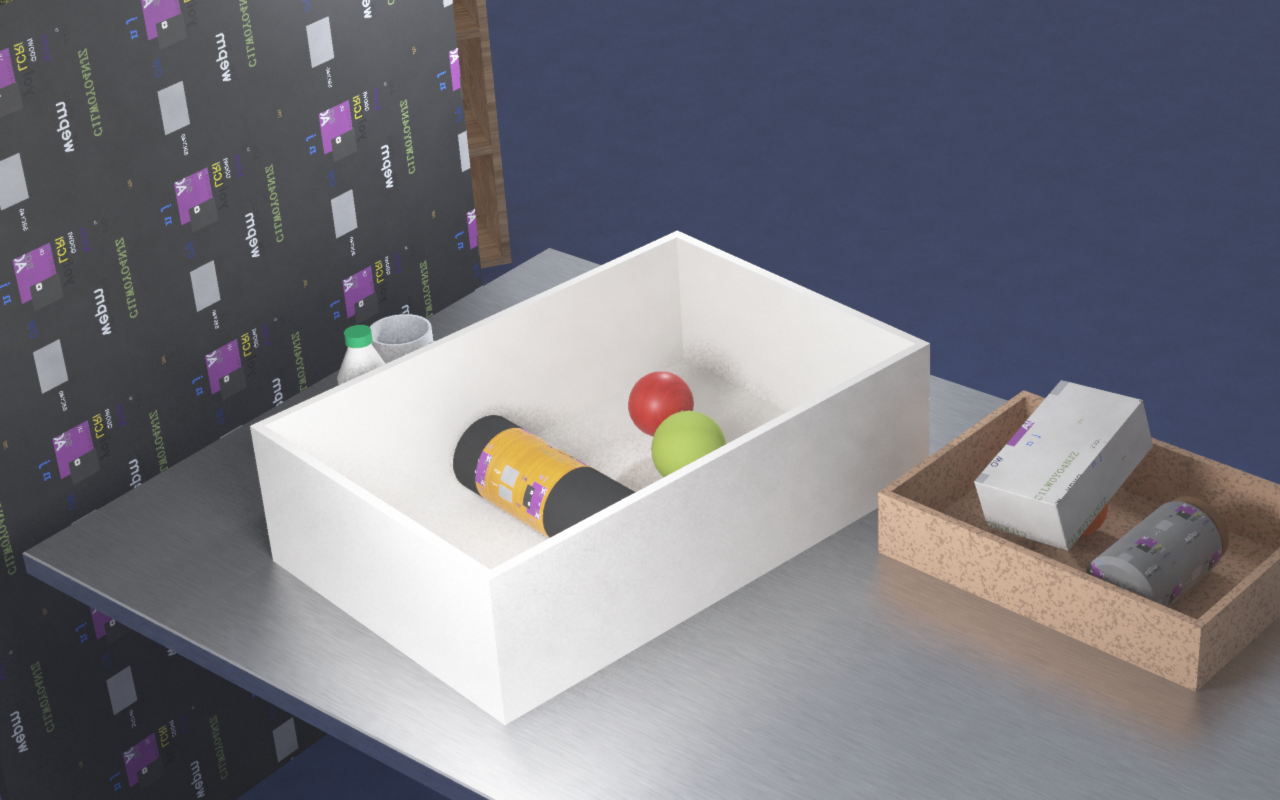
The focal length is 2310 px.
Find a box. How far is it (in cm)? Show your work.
Position in the image: (1064, 464)
Edge pixels: (1008, 532), (1119, 395)
Apparent span = sqrt((1119 - 1008)^2 + (532 - 395)^2) = 176 px
Real span ≈ 18.4 cm
Depth = focal length * real span / apparent span = 2310 * 18.4 / 176 = 241.5 cm
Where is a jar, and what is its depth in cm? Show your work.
Position in the image: (1165, 551)
Edge pixels: (1138, 525), (1189, 588)
Apparent span = sqrt((1189 - 1138)^2 + (588 - 525)^2) = 81 px
Real span ≈ 7.9 cm
Depth = focal length * real span / apparent span = 2310 * 7.9 / 81 = 225.3 cm
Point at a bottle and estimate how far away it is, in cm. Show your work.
Position in the image: (531, 476)
Edge pixels: (517, 518), (557, 448)
Apparent span = sqrt((557 - 517)^2 + (518 - 448)^2) = 81 px
Real span ≈ 8.6 cm
Depth = focal length * real span / apparent span = 2310 * 8.6 / 81 = 245.3 cm
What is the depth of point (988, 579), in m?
2.334
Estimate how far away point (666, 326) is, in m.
2.758
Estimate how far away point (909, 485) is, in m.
2.417
